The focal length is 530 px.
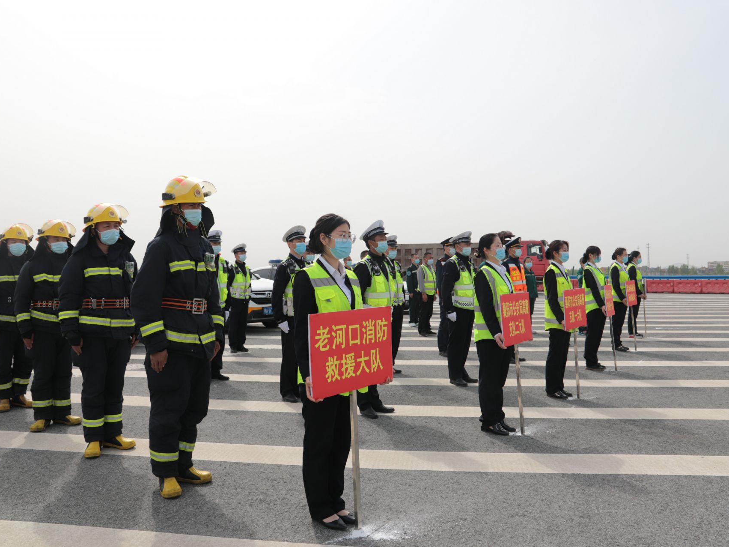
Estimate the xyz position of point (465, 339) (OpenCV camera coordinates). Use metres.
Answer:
(1.46, 0.95, 7.70)

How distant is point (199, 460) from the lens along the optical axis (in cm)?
463

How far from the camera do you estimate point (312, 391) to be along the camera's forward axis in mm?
3146

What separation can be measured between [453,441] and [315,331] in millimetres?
2597

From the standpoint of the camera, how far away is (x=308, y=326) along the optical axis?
3.24 meters

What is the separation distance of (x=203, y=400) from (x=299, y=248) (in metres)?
3.52

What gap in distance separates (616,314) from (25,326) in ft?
32.5

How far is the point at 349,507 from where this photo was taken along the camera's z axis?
378cm

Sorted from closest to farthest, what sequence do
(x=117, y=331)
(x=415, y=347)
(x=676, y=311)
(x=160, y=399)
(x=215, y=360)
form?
(x=160, y=399), (x=117, y=331), (x=215, y=360), (x=415, y=347), (x=676, y=311)

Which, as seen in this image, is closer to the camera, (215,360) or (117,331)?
(117,331)

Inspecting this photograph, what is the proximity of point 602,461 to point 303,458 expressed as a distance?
102 inches

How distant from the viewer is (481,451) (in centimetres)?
477

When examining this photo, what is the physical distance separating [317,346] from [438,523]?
55.3 inches

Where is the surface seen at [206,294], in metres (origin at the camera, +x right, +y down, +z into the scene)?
(-1.23, 0.16, 4.17)

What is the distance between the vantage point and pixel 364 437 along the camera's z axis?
5250 mm

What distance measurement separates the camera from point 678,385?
7371 millimetres

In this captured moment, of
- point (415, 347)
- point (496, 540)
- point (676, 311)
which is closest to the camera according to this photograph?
point (496, 540)

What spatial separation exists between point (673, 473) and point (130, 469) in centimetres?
438

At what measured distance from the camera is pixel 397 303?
8401 millimetres

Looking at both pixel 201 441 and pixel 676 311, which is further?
pixel 676 311

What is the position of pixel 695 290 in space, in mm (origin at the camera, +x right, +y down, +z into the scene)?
(18625, 943, 29798)

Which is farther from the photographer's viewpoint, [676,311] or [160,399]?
[676,311]

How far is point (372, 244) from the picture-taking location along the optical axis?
680 cm
